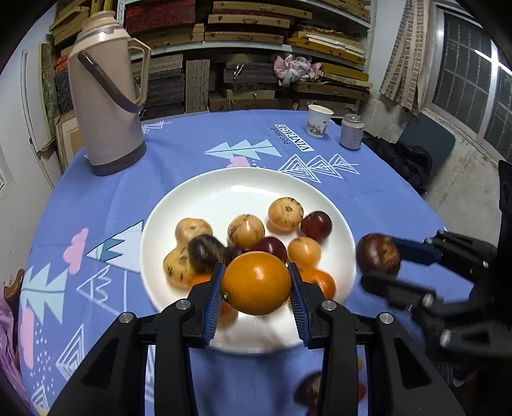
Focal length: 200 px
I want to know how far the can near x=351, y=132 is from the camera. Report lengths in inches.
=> 17.5in
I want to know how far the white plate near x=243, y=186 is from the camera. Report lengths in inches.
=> 12.0in
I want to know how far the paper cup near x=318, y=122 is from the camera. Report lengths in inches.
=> 18.7in
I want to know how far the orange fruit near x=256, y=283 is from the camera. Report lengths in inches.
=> 3.6in
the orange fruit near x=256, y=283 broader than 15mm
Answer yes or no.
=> yes
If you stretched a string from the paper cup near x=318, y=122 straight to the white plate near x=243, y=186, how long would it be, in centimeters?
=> 33.3cm
